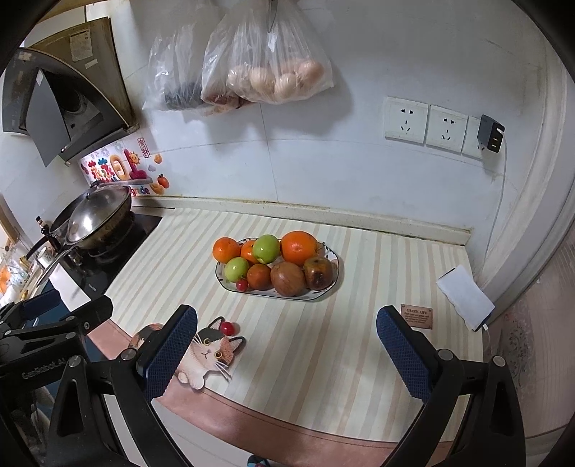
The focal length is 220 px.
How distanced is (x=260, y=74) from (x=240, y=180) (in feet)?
1.10

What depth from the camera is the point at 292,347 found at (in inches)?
14.83

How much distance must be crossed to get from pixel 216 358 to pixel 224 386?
60mm

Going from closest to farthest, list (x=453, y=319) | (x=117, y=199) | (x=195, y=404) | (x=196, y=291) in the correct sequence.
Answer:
(x=195, y=404), (x=453, y=319), (x=196, y=291), (x=117, y=199)

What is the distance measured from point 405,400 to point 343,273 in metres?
0.30

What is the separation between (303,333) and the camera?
0.39m

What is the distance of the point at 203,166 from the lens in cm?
59.8

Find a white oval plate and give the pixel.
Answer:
[311, 294]

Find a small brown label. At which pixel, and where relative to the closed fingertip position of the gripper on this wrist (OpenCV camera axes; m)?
(417, 316), offset (0.263, 0.109, 0.245)

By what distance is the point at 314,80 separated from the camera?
292mm

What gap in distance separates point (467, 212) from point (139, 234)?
1027mm

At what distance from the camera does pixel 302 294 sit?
0.44 meters

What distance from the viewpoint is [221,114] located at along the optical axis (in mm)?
457

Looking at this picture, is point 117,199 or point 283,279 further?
point 117,199

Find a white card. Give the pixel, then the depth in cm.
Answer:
[465, 296], 35.9 cm

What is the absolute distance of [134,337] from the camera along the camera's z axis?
0.41 meters

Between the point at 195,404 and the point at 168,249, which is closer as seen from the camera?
the point at 195,404

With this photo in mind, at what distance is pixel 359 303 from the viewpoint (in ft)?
1.38

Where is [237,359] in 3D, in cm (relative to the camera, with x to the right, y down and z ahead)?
(-9.1, 21.4, 37.0)

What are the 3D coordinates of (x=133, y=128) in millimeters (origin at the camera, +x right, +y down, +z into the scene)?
(-448, -341, 476)
